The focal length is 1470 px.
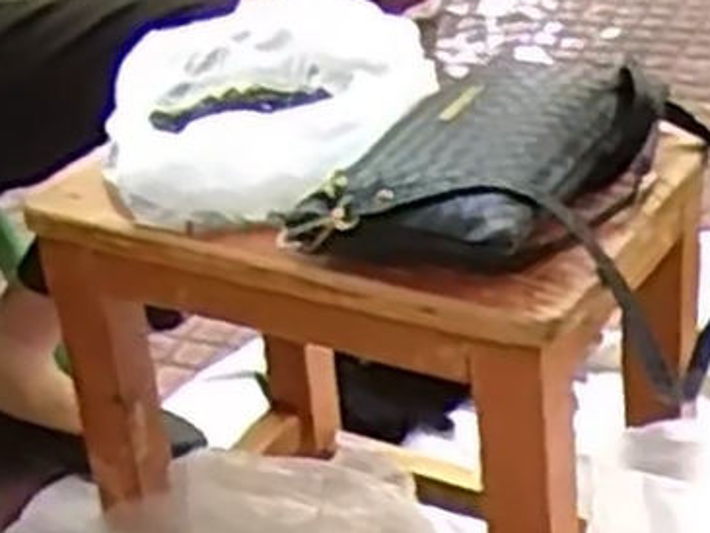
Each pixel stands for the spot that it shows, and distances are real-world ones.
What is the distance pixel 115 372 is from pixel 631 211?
297 millimetres

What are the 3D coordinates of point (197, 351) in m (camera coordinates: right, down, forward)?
(-0.143, 0.077, 1.337)

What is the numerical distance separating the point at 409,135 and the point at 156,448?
26.6cm

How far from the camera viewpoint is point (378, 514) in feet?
2.729

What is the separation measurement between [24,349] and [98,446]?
326 mm

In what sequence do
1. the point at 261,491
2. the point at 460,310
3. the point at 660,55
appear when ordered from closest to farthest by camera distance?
the point at 460,310, the point at 261,491, the point at 660,55

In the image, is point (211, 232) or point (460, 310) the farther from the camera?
point (211, 232)

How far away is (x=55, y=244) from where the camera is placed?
0.782 metres

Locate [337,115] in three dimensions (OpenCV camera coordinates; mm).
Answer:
(-9, -78, 762)

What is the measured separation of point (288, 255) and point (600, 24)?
122.6 centimetres

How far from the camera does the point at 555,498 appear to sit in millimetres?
716

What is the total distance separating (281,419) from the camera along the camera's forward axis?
1.046 meters

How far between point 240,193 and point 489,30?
1.183 metres

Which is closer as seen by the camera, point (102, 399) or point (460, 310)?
point (460, 310)

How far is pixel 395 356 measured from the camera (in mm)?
706

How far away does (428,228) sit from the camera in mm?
666

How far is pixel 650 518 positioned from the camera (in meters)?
0.771

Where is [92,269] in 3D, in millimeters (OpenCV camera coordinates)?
(-141, 2, 790)

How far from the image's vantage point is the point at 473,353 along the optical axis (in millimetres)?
684

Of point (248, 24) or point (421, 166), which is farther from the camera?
point (248, 24)

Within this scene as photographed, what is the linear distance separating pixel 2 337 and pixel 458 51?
2.729 feet

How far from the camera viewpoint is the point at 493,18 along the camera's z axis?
187.7cm

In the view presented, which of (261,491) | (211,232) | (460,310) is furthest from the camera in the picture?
(261,491)
